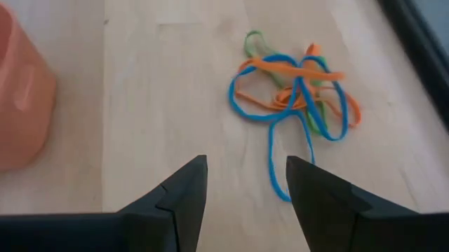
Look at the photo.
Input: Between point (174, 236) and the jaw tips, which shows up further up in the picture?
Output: The jaw tips
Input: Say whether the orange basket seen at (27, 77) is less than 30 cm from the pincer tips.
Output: Yes
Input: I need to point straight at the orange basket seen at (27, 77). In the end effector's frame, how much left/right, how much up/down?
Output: Left by 13.4 cm / up by 3.6 cm
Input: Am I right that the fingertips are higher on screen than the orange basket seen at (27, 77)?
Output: No
